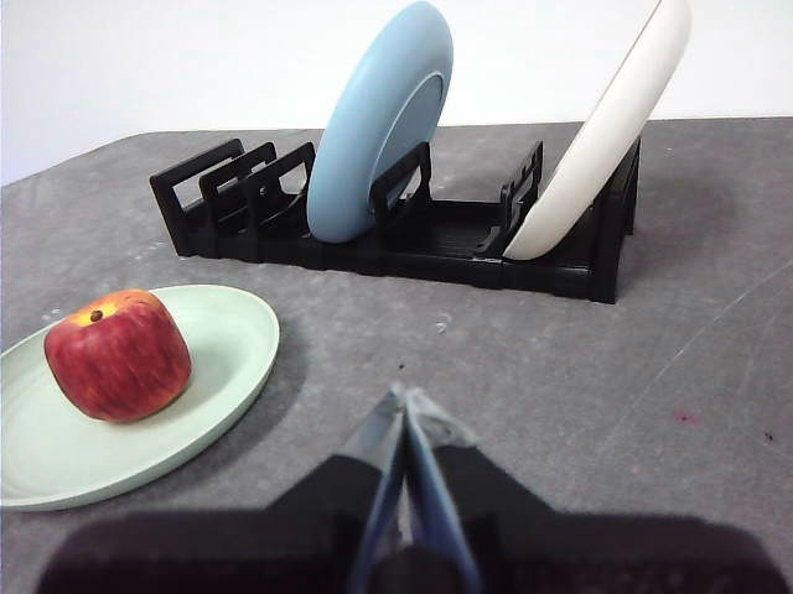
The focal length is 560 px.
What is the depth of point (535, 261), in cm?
39.2
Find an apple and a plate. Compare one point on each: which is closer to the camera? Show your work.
Apple: pixel (119, 353), depth ≈ 30.0 cm
Plate: pixel (229, 340), depth ≈ 39.1 cm
Depths: 30.0 < 39.1
Closer to the camera: apple
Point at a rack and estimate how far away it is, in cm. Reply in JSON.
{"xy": [421, 243], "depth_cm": 48.0}
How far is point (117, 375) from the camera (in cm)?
30.1
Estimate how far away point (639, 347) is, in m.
0.335
